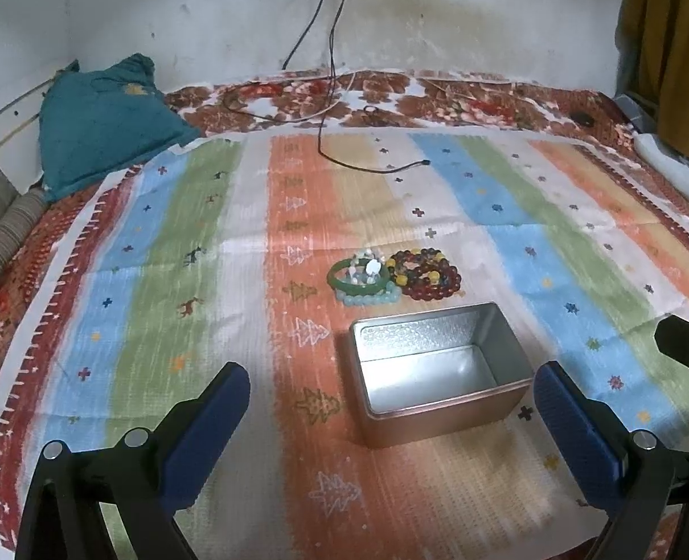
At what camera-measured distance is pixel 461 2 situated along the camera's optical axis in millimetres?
815

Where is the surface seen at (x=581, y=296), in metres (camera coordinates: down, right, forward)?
(0.025, 0.322, 0.399)

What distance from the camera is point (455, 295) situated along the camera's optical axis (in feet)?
1.343

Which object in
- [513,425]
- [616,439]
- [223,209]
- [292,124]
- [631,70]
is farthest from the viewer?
[631,70]

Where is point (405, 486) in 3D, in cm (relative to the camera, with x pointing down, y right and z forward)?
(16.9, 4.4, 24.6)

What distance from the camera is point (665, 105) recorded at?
67.6 centimetres

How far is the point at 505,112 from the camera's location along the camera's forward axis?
89.7 cm

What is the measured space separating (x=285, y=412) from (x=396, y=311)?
0.170 metres

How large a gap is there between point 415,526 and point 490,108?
1.059 meters

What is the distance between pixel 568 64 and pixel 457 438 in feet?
4.567

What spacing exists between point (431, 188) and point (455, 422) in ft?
1.421

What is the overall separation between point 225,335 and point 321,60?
95.5 cm

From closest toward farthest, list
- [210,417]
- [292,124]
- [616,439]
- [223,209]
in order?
[616,439] < [210,417] < [223,209] < [292,124]

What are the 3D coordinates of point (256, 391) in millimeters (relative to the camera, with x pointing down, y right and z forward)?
(103, -84, 309)

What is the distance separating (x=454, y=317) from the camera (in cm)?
31.0

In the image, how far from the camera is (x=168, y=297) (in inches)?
15.75

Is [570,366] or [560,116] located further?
[560,116]

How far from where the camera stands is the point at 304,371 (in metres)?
0.328

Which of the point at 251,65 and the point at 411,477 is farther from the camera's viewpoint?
the point at 251,65

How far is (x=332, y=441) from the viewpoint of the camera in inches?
10.94

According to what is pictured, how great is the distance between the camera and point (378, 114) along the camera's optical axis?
0.844m

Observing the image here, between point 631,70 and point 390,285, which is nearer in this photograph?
point 390,285

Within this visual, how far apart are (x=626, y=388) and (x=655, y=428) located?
64 millimetres
